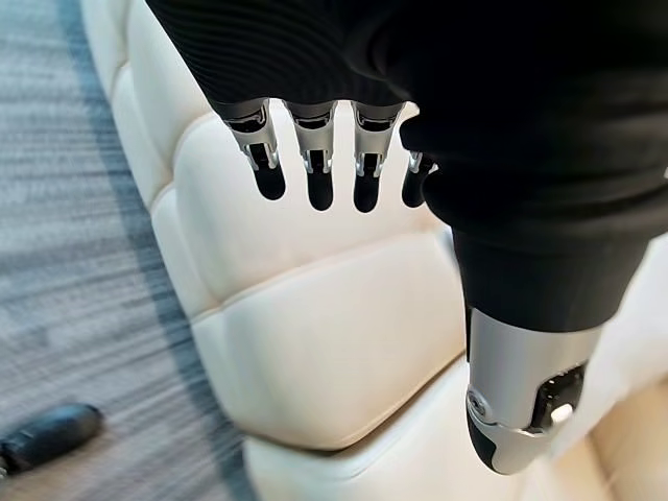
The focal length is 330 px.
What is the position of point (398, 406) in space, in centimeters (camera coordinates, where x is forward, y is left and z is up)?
(37.6, -6.5, -16.1)

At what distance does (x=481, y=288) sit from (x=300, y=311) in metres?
0.282

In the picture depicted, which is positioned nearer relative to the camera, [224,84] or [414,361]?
[224,84]

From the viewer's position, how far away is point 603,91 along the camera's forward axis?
4.1 cm

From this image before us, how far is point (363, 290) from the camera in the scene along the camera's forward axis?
37.0 cm

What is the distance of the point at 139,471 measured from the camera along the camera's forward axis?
502 mm

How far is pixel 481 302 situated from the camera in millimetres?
64

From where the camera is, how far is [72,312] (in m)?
0.508

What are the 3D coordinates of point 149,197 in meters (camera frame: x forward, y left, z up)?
(0.504, 0.298, 0.109)

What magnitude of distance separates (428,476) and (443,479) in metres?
0.025

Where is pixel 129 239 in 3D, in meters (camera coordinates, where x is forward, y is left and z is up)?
(0.581, 0.379, 0.051)

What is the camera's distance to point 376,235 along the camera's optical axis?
0.399 m

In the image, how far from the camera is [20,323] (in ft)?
1.532

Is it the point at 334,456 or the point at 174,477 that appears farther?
the point at 174,477

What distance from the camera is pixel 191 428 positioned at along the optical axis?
0.559 m

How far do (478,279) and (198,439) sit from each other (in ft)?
2.105

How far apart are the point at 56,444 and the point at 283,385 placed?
14.87 inches

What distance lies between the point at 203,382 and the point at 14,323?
28.4 cm

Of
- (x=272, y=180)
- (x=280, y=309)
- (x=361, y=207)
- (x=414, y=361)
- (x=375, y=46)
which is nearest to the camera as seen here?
(x=375, y=46)

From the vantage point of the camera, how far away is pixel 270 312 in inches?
13.07

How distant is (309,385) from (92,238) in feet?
1.566

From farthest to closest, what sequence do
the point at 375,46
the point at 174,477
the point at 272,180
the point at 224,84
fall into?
the point at 174,477 → the point at 272,180 → the point at 224,84 → the point at 375,46

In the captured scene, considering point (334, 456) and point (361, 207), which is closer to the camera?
point (361, 207)
